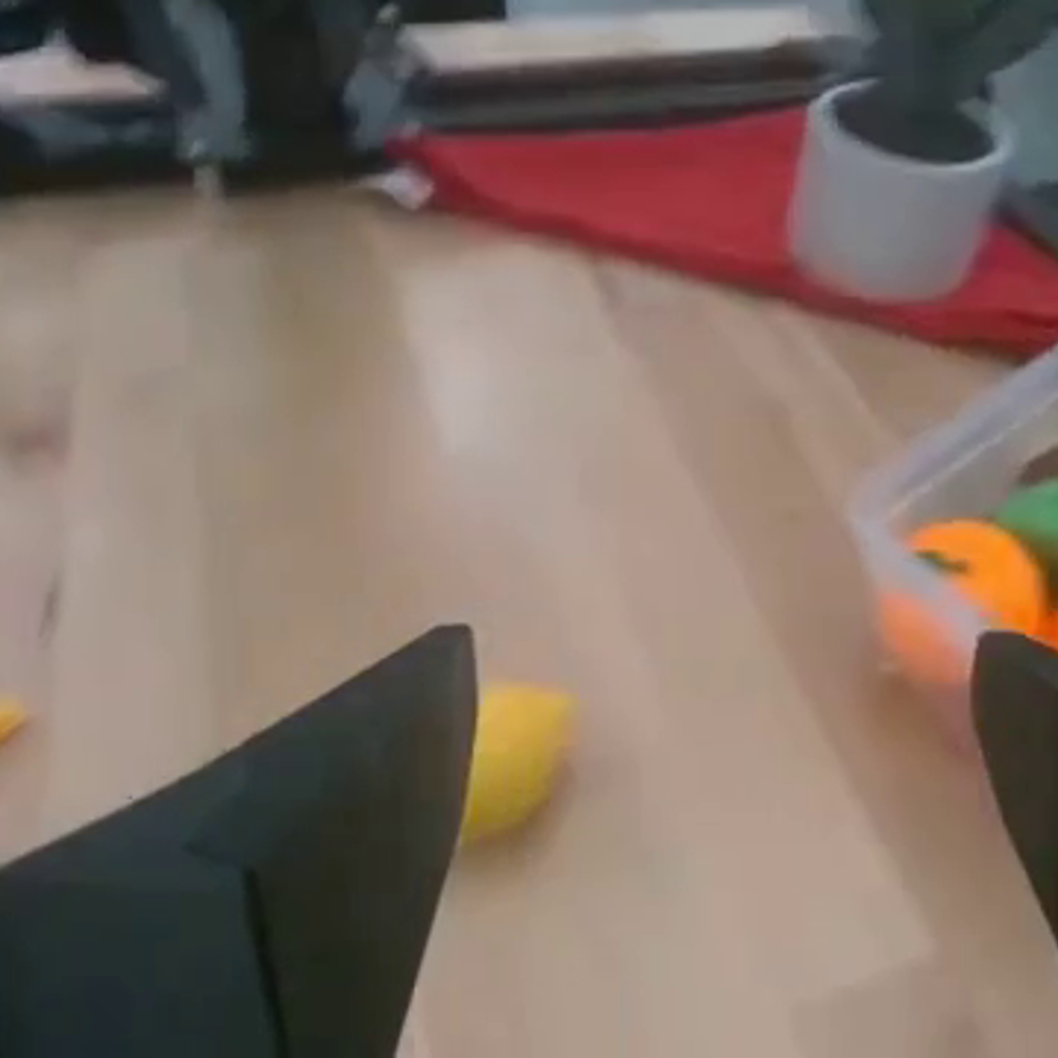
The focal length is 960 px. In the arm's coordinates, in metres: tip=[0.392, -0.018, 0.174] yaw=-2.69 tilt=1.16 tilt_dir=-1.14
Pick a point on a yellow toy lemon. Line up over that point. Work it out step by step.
Yellow toy lemon: at (521, 733)
Where the gripper would land: below the picture
Error right in the picture ≈ -0.041 m
Error up in the picture ≈ 0.089 m
Picture right, in the arm's axes = (cos(yaw), sin(yaw)) = (cos(-2.69), sin(-2.69)) = (-0.900, -0.436)
Picture up, in the arm's axes = (-sin(yaw), cos(yaw)) = (0.436, -0.900)
Move = error right · picture right + error up · picture up = -0.041 · (-0.900, -0.436) + 0.089 · (0.436, -0.900) = (0.076, -0.062) m
Goal = tip + move = (0.392, -0.018) + (0.076, -0.062) = (0.468, -0.080) m
Distance to move = √(0.076² + (-0.062)²) = 0.098 m
Lined up already (within 0.02 m)? 0.098 ≥ 0.02, so no
